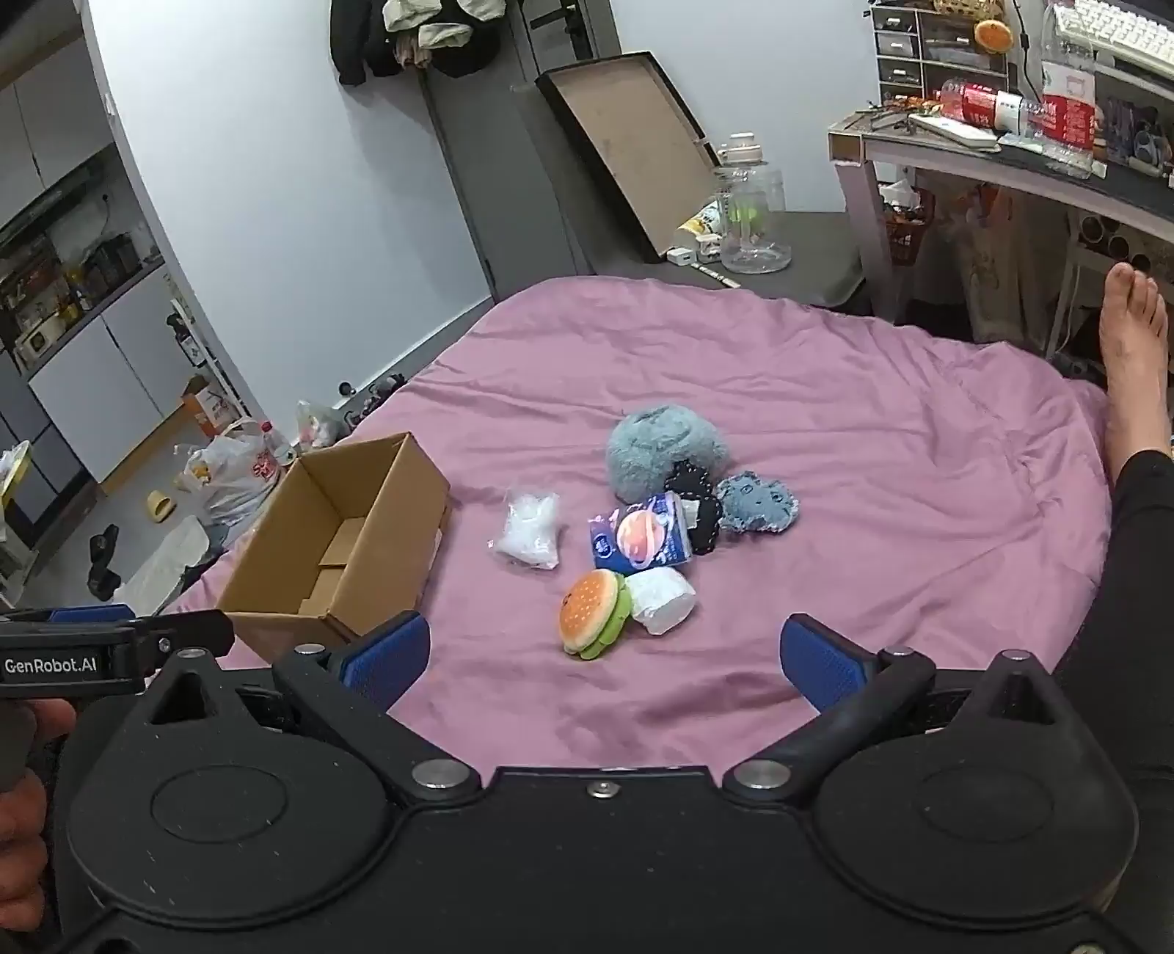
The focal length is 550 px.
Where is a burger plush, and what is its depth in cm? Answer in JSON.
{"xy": [596, 607], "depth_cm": 35.7}
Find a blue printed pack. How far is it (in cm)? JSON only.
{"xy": [646, 534], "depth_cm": 39.6}
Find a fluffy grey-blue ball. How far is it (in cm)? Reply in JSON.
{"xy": [654, 439], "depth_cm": 42.5}
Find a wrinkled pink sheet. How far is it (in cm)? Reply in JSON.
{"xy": [943, 472], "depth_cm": 41.8}
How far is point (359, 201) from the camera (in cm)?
138.6
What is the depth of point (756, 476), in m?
0.440
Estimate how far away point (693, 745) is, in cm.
30.7
